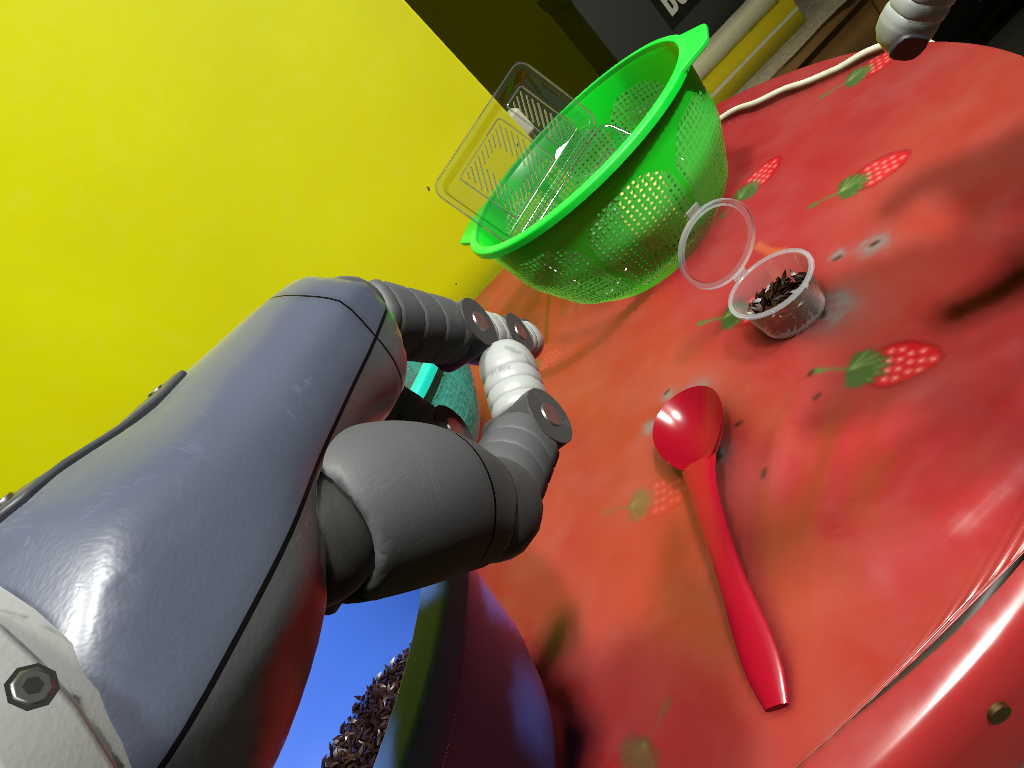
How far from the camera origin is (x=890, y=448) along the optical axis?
0.279 m

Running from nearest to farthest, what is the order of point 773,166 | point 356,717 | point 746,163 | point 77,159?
point 356,717
point 773,166
point 746,163
point 77,159

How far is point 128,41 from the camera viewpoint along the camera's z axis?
0.659 metres

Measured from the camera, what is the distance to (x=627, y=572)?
0.347m

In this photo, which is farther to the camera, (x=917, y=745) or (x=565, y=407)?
(x=565, y=407)

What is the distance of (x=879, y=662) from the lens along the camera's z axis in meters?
0.232

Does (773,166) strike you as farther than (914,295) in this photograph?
Yes

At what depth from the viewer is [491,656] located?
0.268 m

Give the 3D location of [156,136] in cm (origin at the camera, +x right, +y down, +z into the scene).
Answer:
(-37.8, -26.4, 69.5)

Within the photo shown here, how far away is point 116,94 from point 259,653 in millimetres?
782

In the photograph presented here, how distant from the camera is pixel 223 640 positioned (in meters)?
0.071

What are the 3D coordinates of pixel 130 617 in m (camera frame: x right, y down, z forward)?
(-0.039, 0.024, 0.067)

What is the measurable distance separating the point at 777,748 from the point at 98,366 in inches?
31.46

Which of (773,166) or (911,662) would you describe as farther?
(773,166)

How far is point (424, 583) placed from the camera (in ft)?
0.363

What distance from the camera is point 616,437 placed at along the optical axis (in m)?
0.428

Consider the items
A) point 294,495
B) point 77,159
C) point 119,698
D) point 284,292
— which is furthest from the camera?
point 77,159

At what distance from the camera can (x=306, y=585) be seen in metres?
0.083

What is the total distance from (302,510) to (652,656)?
259 mm

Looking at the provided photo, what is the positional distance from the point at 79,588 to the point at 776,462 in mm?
304

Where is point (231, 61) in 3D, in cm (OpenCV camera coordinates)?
(-29.5, -33.9, 68.6)

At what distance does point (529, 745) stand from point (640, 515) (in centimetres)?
13.8

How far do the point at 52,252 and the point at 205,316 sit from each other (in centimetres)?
16.4
